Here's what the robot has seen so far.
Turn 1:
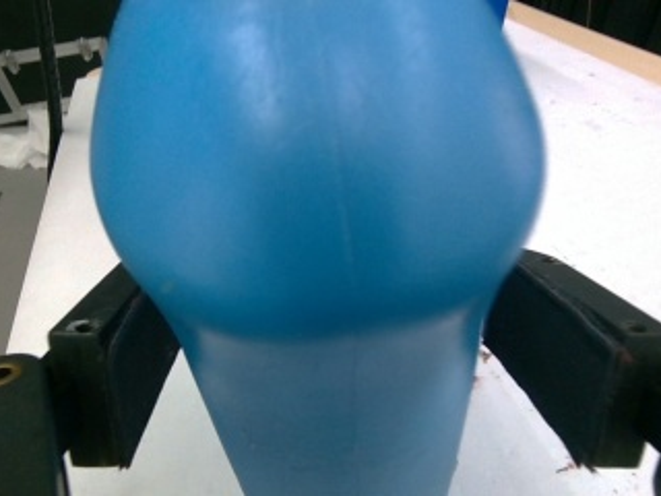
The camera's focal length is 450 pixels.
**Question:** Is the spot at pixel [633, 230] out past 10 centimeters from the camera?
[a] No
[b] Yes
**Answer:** [b]

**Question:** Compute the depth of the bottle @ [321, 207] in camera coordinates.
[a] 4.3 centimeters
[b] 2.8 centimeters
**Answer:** [a]

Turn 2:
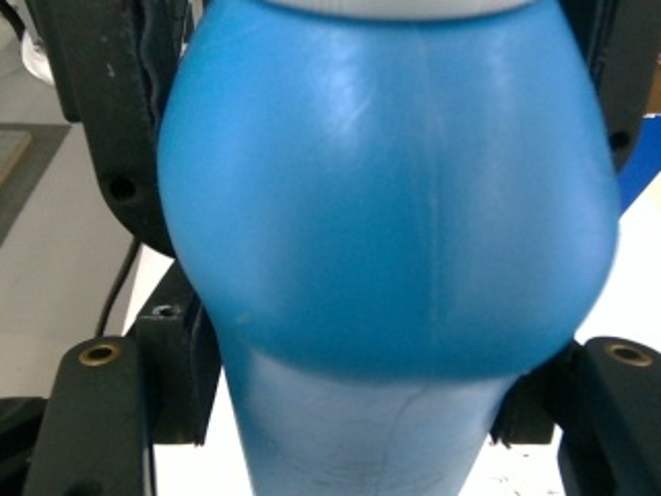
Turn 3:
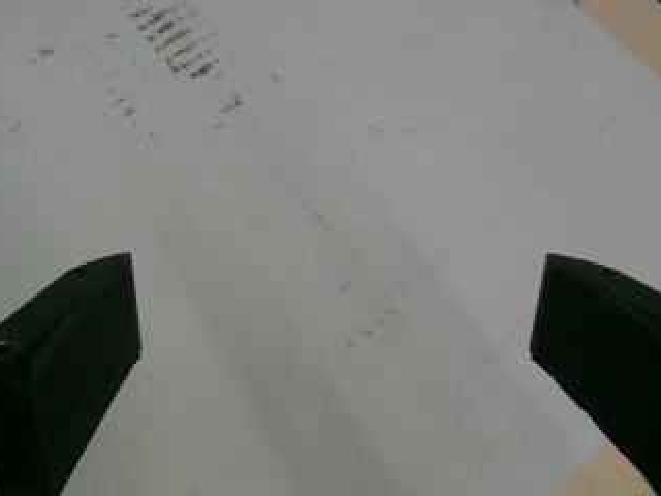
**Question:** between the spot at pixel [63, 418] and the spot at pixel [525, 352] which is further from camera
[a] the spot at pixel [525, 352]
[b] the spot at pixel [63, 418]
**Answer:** [a]

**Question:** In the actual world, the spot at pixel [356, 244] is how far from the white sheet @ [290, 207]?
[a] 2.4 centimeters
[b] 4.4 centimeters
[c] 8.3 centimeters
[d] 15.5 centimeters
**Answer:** [b]

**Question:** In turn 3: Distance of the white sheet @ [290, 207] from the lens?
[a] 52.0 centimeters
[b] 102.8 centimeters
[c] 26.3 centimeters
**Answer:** [c]

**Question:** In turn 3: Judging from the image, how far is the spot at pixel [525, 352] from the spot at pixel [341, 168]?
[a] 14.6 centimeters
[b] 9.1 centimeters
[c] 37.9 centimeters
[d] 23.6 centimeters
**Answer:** [a]

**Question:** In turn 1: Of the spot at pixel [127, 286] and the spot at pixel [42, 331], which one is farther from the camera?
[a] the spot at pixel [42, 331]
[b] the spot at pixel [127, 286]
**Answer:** [a]

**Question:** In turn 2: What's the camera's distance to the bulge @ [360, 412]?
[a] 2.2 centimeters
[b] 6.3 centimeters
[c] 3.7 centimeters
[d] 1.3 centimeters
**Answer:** [b]

